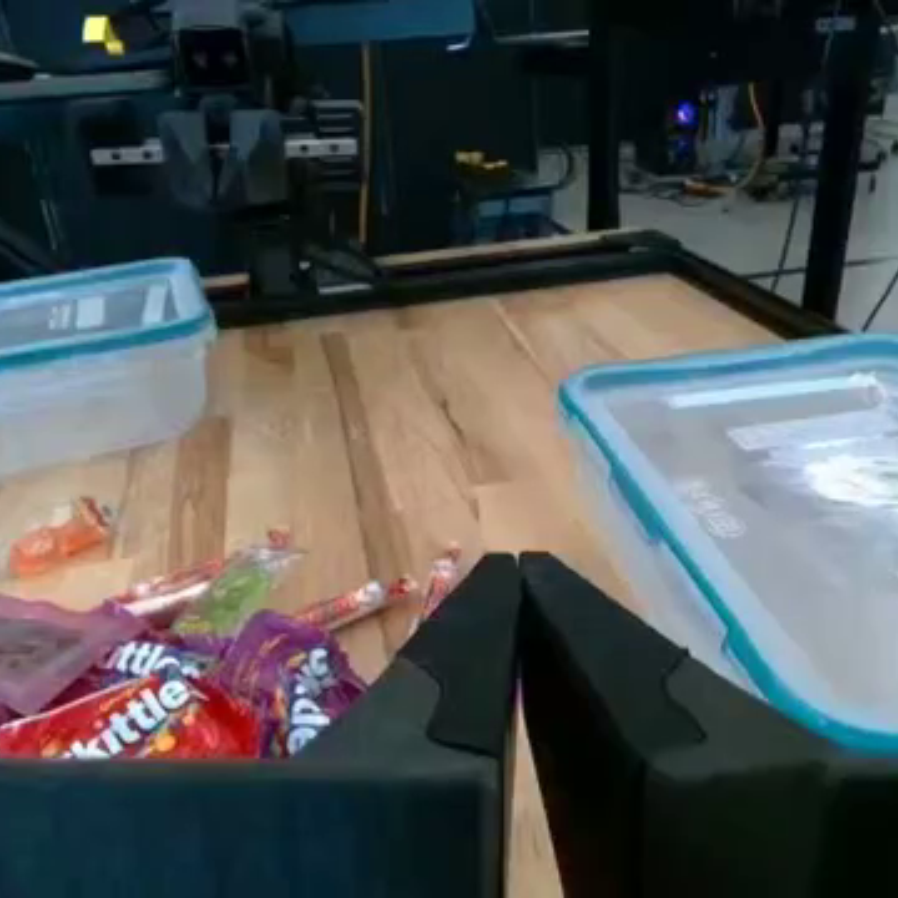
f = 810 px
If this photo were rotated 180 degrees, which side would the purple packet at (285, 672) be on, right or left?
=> right
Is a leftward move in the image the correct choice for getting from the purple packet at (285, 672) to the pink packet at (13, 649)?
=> yes
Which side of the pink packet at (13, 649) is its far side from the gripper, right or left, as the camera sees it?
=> left
